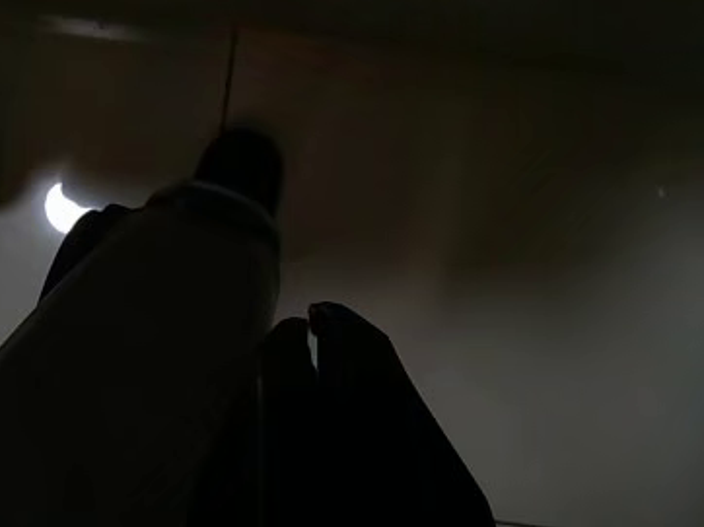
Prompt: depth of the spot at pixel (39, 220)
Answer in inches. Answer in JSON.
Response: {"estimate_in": 23.3}

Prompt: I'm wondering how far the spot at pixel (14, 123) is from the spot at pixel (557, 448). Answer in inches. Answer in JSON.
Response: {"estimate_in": 20.1}

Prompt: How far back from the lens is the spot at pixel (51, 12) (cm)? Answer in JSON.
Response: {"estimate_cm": 55.6}

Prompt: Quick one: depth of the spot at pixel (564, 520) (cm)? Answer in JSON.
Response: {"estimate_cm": 69.3}

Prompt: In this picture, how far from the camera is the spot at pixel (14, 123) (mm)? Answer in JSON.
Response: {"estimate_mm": 574}

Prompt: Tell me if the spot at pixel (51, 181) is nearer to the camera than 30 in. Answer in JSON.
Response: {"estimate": true}

